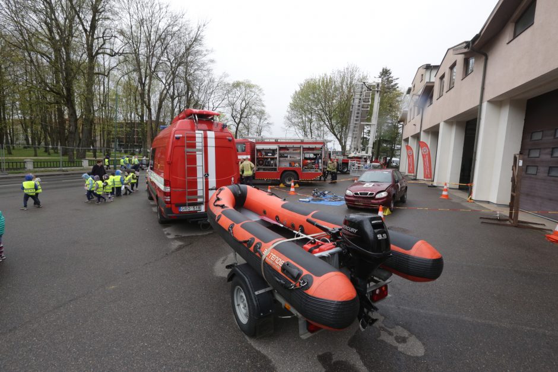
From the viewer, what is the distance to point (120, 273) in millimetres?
4102

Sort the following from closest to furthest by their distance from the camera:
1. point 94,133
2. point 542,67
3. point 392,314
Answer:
1. point 392,314
2. point 542,67
3. point 94,133

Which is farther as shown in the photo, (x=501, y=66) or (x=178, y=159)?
(x=501, y=66)

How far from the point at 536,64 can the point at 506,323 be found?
8.13 meters

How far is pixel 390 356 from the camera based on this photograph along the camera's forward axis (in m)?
2.47

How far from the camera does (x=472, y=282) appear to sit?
3.99 meters

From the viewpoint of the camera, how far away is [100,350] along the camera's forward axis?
2488 mm

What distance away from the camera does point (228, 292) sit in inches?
142

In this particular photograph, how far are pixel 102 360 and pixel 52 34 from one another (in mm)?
26161

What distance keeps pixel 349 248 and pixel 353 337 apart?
3.25 ft

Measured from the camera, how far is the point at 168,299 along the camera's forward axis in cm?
340

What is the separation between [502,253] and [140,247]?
286 inches

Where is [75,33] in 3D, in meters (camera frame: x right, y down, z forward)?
(-16.98, -12.74, 21.81)

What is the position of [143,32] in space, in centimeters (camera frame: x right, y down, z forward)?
(-1317, -1493, 2547)

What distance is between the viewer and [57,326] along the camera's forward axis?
9.24 feet

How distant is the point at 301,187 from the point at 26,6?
21772mm

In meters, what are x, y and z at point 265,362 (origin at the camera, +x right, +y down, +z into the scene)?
(-0.12, 1.61, 2.39)

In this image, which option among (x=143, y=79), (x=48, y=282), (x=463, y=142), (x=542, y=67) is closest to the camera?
(x=48, y=282)

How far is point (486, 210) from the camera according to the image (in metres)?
9.23

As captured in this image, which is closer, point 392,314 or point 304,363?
point 304,363

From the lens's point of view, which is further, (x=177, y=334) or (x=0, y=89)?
(x=0, y=89)

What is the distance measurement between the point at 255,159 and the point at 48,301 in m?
13.5

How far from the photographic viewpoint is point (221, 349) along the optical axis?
8.32 ft
